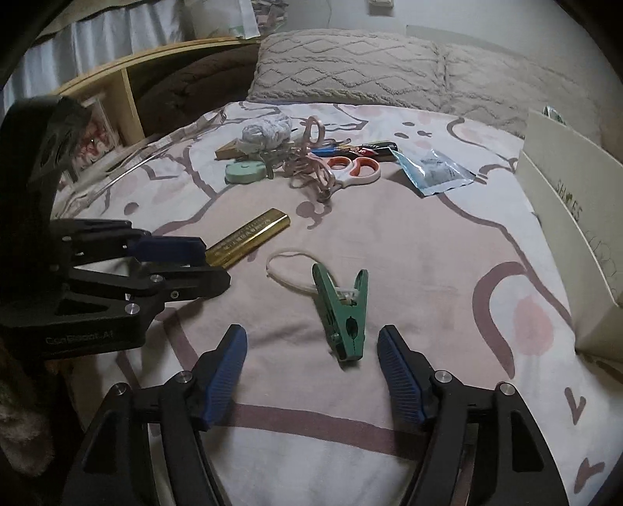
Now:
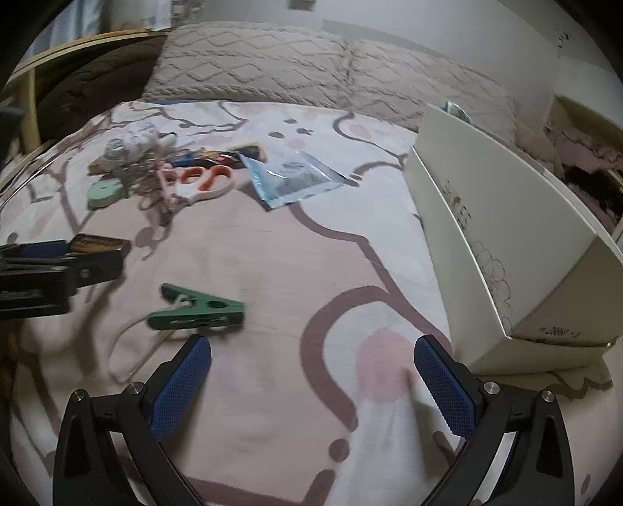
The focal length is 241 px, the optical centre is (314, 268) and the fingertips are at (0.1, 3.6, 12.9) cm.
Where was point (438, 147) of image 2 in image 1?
[547, 151]
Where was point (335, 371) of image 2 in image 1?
[499, 324]
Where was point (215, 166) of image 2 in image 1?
[358, 157]
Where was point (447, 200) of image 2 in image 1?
[561, 197]
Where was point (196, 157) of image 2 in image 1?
[336, 148]
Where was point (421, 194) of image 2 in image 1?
[535, 194]
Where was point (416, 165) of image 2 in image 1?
[528, 168]
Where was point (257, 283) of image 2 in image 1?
[431, 252]
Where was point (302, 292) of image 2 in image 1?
[468, 261]
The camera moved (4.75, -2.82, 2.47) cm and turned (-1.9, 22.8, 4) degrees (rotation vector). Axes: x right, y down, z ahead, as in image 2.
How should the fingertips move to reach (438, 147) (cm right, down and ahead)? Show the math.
Same point in image 1: (547, 151)
Lens distortion: too large to triangulate
Depth by eye ≈ 20.9 cm
Right of the camera ≈ 13.3 cm
Down from the camera ≈ -12.9 cm
From the fingertips = (right, down, depth) - fingertips = (13.3, -12.9, 20.9) - (0.1, 3.6, 12.9) = (13.2, -16.5, 8.0) cm
Between the fingers? no
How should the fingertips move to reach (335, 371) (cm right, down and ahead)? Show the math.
Same point in image 1: (499, 324)
Lens distortion: large, but it has little effect on this depth
With the camera's turn undone = (499, 324) rotated by (1.9, -22.8, -4) degrees = (379, 299)
Shift in y = 299 - 371 = -72 px
Pixels from centre = 299 - 268 = 31 px
Depth = (focal length · move down - pixels from centre · move ahead) / shift = (241 · (-2.82) - 31 · 2.47) / (-72) = (-679.62 - 76.57) / (-72) = -756.19 / (-72) = 10.5 cm
Right of the camera ≈ 1.0 cm
Down from the camera ≈ 4.8 cm
From the fingertips = (right, down, depth) - fingertips = (1.0, 4.8, 10.5) - (0.1, 3.6, 12.9) = (0.9, 1.2, -2.4) cm
Between the fingers? maybe
